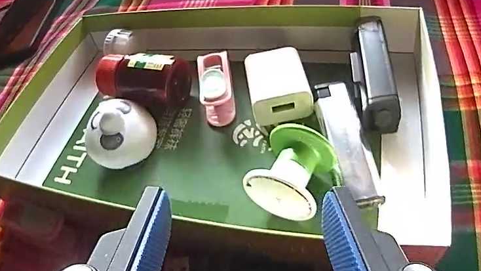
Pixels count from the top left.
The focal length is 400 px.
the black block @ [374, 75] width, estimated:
2 cm.
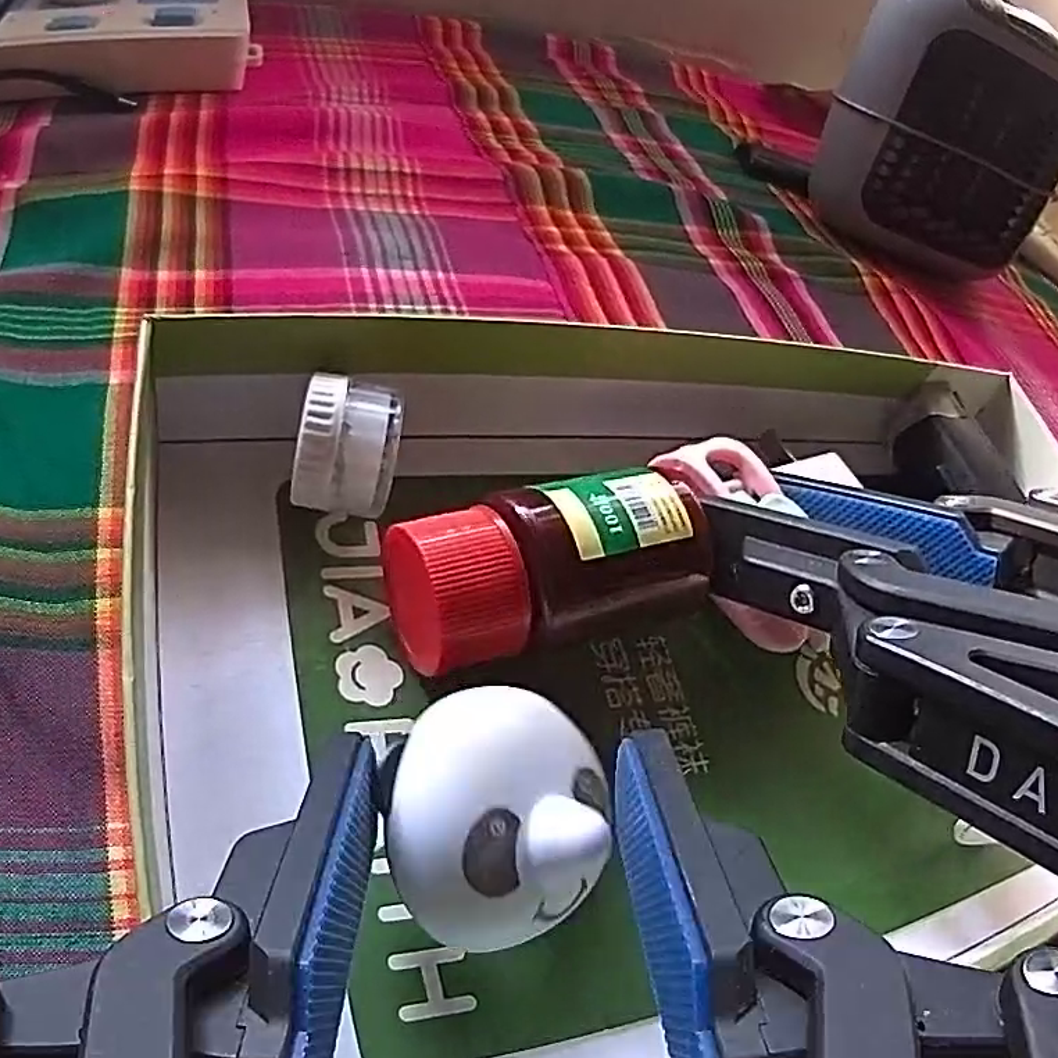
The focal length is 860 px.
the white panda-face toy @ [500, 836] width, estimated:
3 cm.
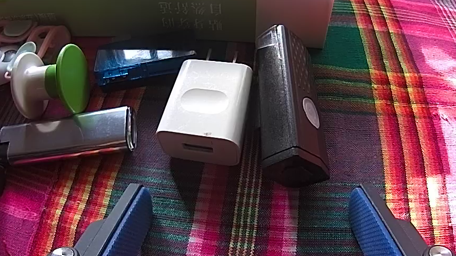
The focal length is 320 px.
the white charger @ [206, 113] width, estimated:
3 cm.
